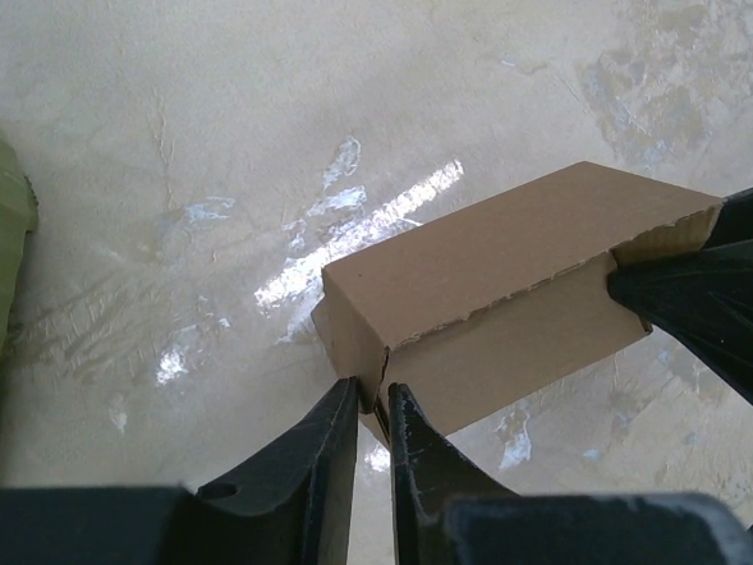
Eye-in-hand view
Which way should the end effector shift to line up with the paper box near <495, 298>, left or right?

Right

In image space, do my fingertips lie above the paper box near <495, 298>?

No

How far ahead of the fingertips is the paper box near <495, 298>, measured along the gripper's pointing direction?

0.9 cm

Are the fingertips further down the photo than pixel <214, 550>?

No

